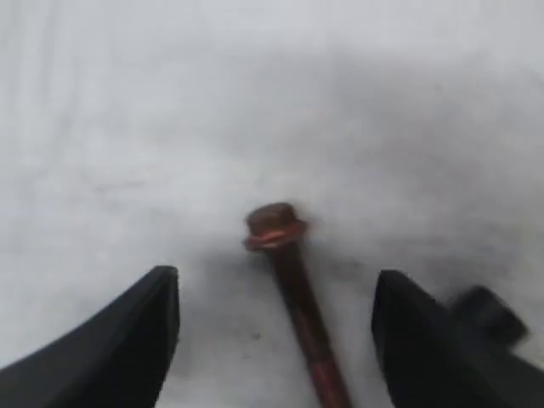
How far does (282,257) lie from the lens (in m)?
0.125

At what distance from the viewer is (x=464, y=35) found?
0.135 m

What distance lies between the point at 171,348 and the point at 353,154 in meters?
0.079

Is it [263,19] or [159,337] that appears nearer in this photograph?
[159,337]

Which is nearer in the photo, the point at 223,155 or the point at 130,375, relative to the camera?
the point at 130,375

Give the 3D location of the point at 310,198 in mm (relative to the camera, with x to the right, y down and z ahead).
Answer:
(12, 4, 138)

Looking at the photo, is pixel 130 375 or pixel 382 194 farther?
pixel 382 194

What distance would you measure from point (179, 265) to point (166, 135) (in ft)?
0.141

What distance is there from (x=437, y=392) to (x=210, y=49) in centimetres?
11.1

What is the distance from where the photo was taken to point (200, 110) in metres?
0.136

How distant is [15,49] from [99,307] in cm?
8.7

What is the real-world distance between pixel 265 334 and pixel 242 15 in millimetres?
104

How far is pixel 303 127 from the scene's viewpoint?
0.136 m

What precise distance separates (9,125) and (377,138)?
0.119 metres

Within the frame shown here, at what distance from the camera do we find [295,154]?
13.7 centimetres

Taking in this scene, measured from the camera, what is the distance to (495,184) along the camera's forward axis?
0.137 metres

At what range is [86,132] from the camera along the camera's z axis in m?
0.136

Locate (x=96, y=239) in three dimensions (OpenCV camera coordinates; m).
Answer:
(-0.058, 0.018, 0.139)

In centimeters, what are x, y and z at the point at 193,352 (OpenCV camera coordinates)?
(-2.6, 5.6, 14.1)

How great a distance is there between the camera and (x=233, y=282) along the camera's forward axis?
13.9 cm

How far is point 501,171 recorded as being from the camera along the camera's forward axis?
137mm
